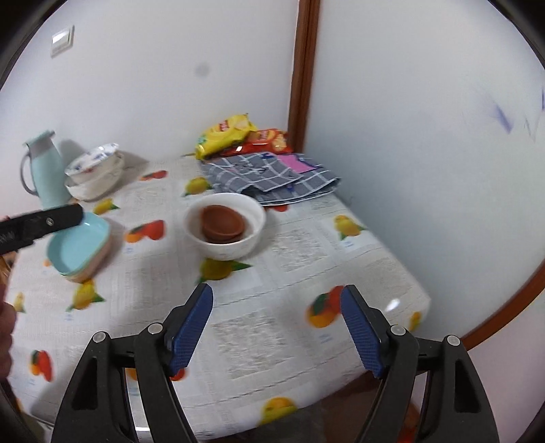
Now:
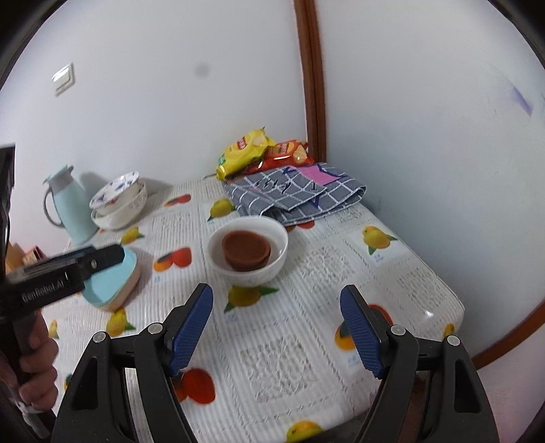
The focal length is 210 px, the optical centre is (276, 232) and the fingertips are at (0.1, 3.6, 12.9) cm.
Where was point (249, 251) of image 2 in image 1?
[225, 226]
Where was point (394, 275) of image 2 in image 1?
[363, 261]
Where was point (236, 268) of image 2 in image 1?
[211, 241]
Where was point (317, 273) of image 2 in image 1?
[289, 253]
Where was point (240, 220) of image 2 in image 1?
[218, 195]
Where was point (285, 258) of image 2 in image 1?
[260, 236]
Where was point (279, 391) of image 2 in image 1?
[252, 367]
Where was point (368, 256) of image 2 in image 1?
[339, 241]
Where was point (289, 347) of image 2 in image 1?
[261, 322]
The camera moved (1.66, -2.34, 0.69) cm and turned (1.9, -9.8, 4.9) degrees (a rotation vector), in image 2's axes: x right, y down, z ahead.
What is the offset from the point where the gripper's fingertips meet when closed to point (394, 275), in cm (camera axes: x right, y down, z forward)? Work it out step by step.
Same point in image 1: (363, 261)
Lens distortion: too large to triangulate
Depth by eye ≈ 28.6 cm
Right of the camera ≈ 18.3 cm
Down from the camera ≈ 6.7 cm
Offset = (right, down, depth) - fingertips = (18.3, 6.7, 28.6) - (0.1, 3.6, 12.9) = (18.2, 3.1, 15.7) cm
Between the fingers? no
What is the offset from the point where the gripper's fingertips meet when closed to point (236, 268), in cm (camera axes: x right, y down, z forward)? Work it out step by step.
Same point in image 1: (211, 241)
Lens distortion: small
Without the rotation = (211, 241) rotated by (-1.9, 9.8, -4.9) degrees = (250, 251)
Shift in y = 251 - 268 = -17 px
Pixels from centre = 251 - 232 = 19 px
Depth = (focal length · move down - pixels from centre · move ahead) / shift = (210 · (-2.34) - 19 · 0.69) / (-17) = (-491.4 - 13.11) / (-17) = -504.51 / (-17) = 29.7 cm
Right of the camera = (x - centre x) · depth / focal length = (236 - 276) · 29.7 / 210 = -5.7 cm
Down from the camera = (y - centre y) · depth / focal length = (268 - 232) · 29.7 / 210 = 5.1 cm
Offset = (right, down, depth) - fingertips = (-5.7, 5.1, 29.7) - (0.1, 3.6, 12.9) = (-5.8, 1.5, 16.8) cm
Between the fingers? no
